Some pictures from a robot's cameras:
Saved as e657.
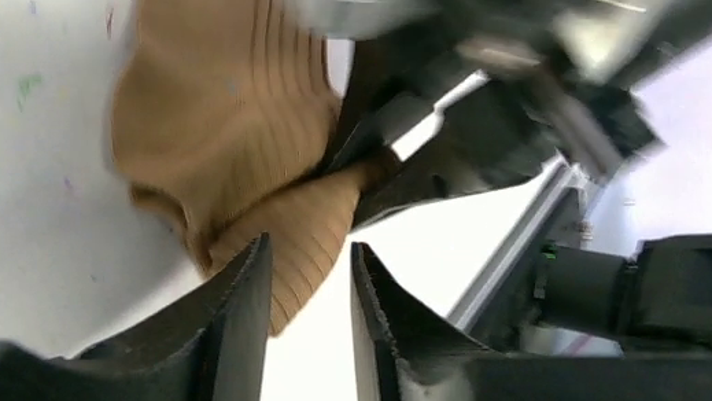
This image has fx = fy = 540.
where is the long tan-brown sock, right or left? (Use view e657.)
left

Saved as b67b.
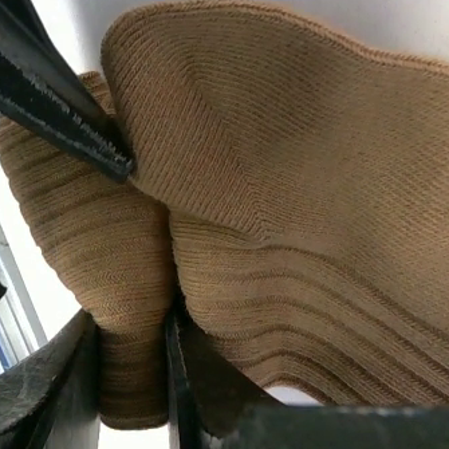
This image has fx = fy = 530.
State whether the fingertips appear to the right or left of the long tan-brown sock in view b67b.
left

